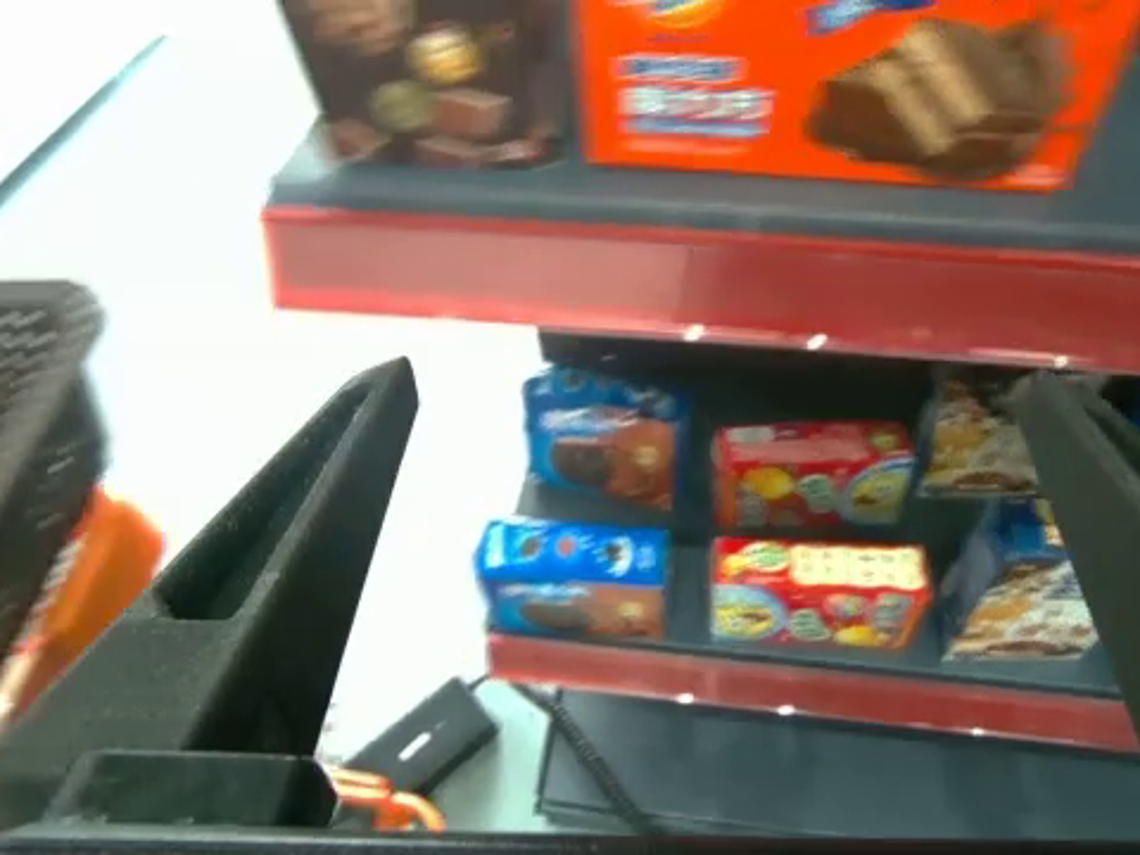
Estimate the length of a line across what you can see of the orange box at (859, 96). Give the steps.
True size: about 17.3 cm
Edge pixels: (585, 96), (1110, 96)
Size in the image = 1110 - 585 = 525 px
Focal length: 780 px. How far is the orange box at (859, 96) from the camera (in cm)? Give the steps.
Depth = focal length * true size / size in the image = 780 * 17.3 / 525 = 25.7 cm
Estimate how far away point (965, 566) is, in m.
0.552
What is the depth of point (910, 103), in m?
0.265
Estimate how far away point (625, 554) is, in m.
0.558
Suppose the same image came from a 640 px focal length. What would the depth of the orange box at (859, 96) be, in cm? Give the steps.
Depth = focal length * true size / size in the image = 640 * 17.3 / 525 = 21.1 cm
